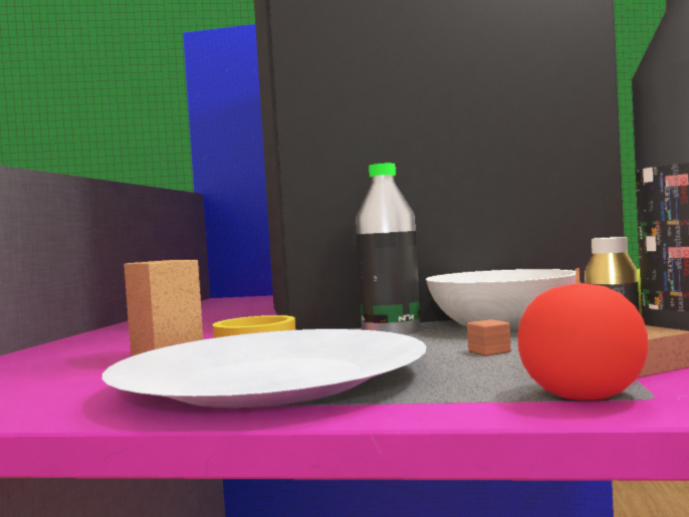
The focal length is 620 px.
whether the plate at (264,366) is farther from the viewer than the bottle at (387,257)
Nope
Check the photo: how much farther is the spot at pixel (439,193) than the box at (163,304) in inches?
The depth offset of the spot at pixel (439,193) relative to the box at (163,304) is 6.9 inches.
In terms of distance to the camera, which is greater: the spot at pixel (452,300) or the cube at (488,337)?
Of the spot at pixel (452,300) and the cube at (488,337), the one with the larger depth is the spot at pixel (452,300).
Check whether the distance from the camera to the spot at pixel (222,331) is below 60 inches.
Yep
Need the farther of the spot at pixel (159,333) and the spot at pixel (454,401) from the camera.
Of the spot at pixel (159,333) and the spot at pixel (454,401), the one farther from the camera is the spot at pixel (159,333).
